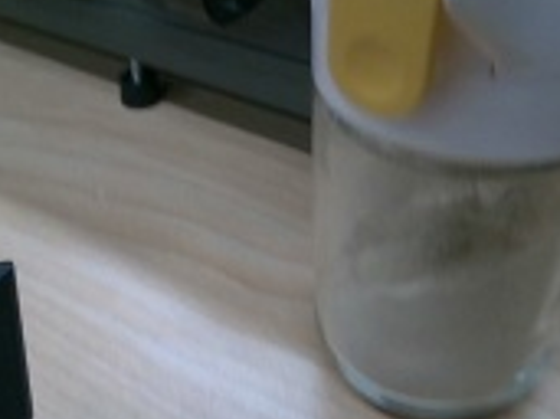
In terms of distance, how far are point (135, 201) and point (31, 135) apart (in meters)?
0.050

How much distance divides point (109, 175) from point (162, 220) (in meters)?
0.027

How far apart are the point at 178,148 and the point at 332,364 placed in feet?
0.289

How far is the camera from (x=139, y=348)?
154mm

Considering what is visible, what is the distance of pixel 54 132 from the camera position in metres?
0.219

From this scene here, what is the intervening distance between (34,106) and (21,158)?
2.8 centimetres

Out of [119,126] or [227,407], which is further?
[119,126]

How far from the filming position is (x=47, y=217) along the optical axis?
0.615 feet

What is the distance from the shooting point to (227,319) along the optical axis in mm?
160

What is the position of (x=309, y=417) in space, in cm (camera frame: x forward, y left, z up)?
(13.9, -0.6, -4.1)

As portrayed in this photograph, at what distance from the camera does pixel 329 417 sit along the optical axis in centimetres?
13.9

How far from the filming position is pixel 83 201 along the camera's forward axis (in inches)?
7.58

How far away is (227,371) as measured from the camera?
14.9cm

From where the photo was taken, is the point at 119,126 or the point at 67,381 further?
the point at 119,126

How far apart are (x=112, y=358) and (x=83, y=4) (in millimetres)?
128

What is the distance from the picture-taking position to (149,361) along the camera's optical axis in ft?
0.496

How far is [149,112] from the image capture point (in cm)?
22.3

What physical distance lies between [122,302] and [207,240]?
1.08 inches

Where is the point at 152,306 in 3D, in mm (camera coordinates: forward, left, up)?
(163, 29, -22)

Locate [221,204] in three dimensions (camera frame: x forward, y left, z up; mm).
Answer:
(190, 16, 1)
